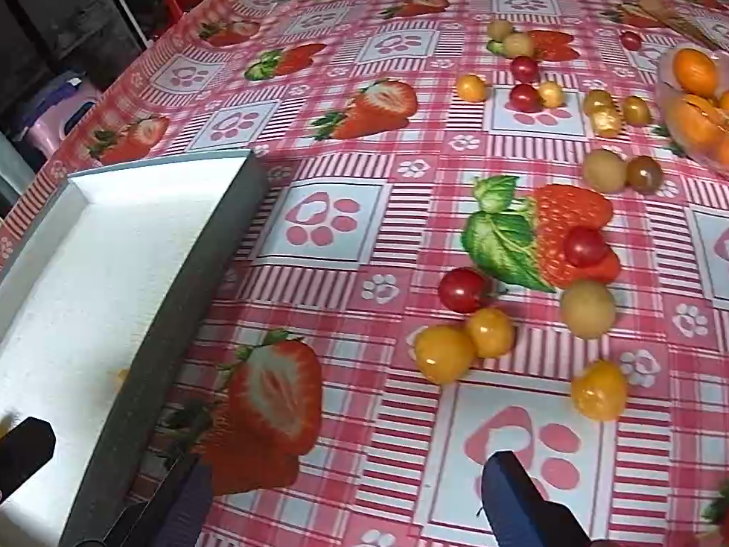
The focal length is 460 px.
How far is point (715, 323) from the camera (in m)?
0.164
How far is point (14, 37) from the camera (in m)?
1.077
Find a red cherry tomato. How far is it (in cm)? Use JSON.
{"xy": [462, 288], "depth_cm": 19.5}
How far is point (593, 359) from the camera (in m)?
0.178
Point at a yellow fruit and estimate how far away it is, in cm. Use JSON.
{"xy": [491, 332], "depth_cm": 18.1}
